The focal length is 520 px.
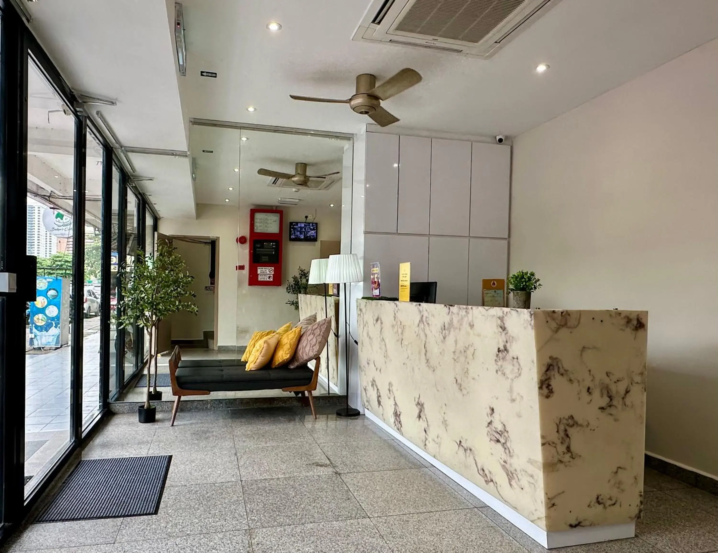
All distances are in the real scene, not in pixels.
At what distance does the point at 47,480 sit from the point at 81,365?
103 cm

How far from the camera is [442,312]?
3281mm

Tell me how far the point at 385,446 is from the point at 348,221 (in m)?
2.37

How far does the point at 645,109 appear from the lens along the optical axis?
3916mm

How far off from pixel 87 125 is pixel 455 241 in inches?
137

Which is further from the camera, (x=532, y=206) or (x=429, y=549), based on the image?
(x=532, y=206)

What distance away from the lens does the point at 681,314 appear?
359cm

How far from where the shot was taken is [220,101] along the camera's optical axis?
15.0ft

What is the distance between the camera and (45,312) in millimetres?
3074

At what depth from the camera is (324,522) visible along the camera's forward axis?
2.78 metres

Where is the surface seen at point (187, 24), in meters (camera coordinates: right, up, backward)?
(-1.06, 1.56, -3.24)

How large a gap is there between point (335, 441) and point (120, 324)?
116 inches

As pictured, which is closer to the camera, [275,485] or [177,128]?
[275,485]

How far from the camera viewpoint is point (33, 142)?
113 inches

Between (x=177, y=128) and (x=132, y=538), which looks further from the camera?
(x=177, y=128)

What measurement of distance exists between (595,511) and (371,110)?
301 centimetres

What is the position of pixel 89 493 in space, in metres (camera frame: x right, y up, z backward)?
(-1.57, -1.27, -3.06)

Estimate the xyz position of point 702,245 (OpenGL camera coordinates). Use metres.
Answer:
(2.27, 0.21, -3.46)

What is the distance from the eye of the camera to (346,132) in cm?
545

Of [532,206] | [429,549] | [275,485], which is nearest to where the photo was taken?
[429,549]

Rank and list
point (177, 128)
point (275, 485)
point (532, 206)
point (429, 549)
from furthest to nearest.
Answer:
point (532, 206) → point (177, 128) → point (275, 485) → point (429, 549)

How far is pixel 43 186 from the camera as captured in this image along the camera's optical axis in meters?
3.01

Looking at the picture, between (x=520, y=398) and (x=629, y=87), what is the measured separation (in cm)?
285
